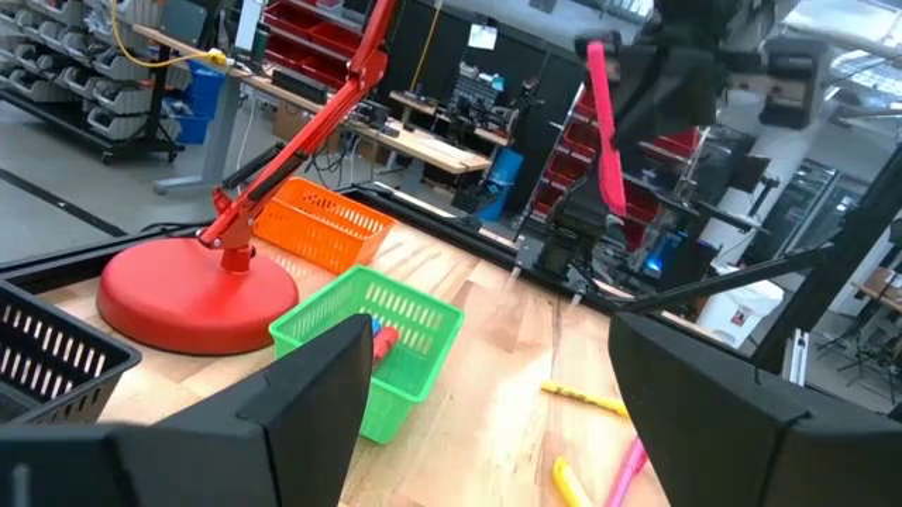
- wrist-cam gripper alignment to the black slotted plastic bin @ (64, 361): 8.9 in to the left, 3.3 in down.
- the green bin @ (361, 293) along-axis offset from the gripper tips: 11.9 in.
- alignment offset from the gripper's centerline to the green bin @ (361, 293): 4.0 in to the left, 5.0 in down.
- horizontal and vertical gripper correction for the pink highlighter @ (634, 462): 5.9 in to the right, 10.0 in down.
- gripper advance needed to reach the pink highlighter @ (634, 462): 8.7 in.
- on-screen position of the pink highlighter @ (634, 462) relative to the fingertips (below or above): Below.
